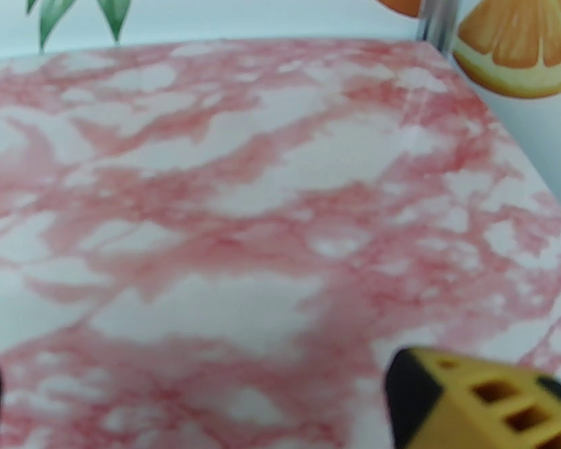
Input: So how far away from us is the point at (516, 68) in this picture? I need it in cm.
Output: The point at (516, 68) sits about 36.4 cm away.
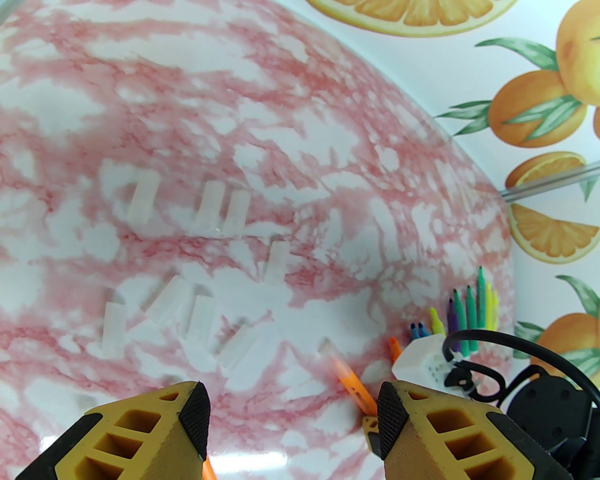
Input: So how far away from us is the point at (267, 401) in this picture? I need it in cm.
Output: The point at (267, 401) sits about 23.2 cm away.
